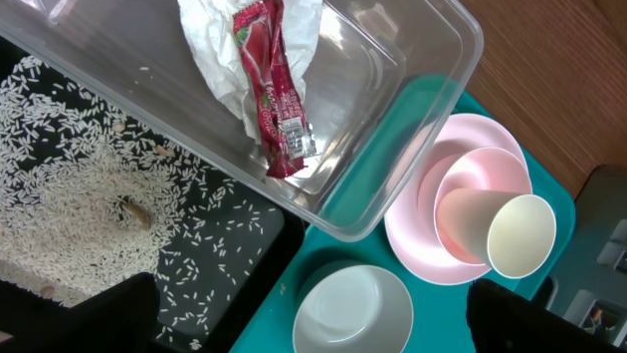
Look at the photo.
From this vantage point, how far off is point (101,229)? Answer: 10.7 inches.
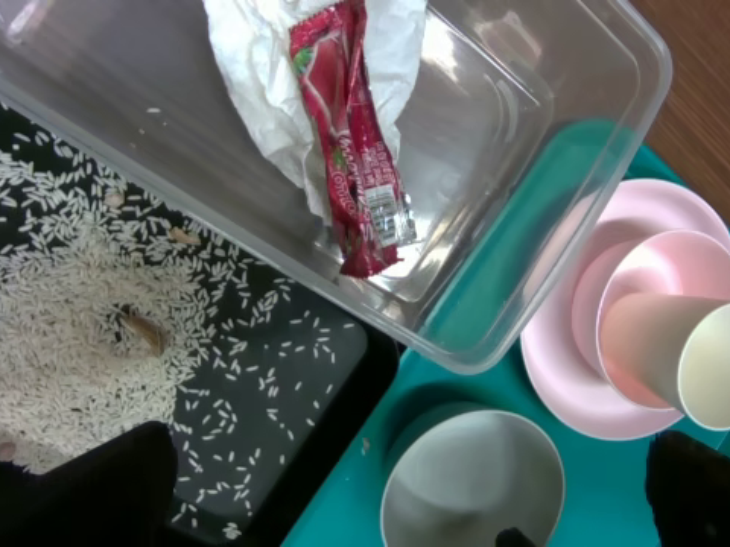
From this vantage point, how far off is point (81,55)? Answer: 10.7 inches.
